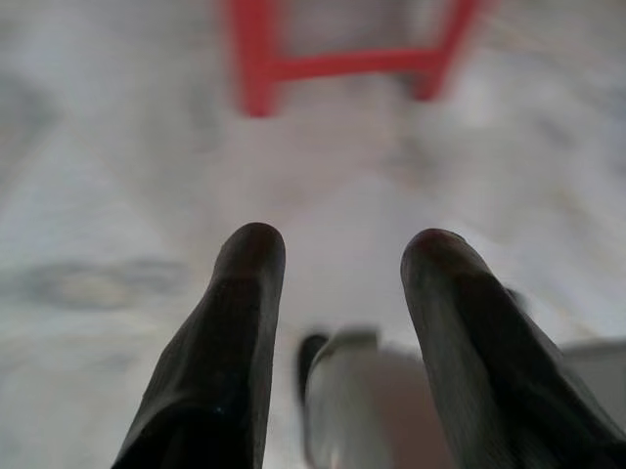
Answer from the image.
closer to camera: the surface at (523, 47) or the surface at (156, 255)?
The surface at (156, 255)

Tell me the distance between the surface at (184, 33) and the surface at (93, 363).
Around 553 millimetres

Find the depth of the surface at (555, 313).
Around 624 millimetres

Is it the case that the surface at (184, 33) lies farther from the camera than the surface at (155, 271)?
Yes

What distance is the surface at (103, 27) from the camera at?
Around 690 millimetres

